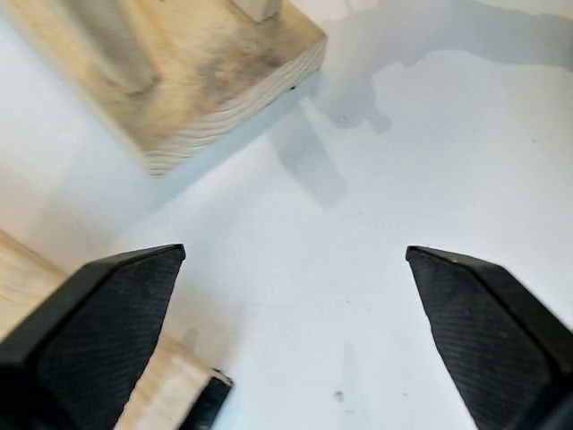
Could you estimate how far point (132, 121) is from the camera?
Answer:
14.5 centimetres
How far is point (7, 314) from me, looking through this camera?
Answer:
11.2 centimetres
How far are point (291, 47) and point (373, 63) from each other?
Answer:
7.5 centimetres
